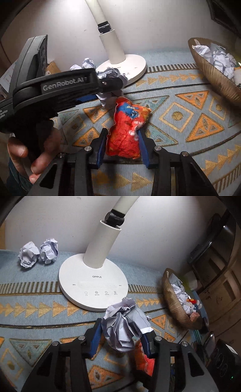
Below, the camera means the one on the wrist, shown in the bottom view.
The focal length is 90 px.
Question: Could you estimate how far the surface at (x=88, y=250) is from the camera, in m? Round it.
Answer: It's 0.17 meters away.

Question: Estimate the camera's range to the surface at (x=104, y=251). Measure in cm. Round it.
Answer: Roughly 17 centimeters from the viewpoint.

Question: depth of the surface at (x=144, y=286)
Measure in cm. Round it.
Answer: I'd estimate 29 centimeters.

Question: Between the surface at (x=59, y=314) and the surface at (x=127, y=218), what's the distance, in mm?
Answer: Around 262 millimeters, point to point.

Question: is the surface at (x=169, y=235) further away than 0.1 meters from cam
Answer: Yes

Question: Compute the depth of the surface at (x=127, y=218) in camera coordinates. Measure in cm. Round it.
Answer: The surface at (x=127, y=218) sits about 17 centimeters away.

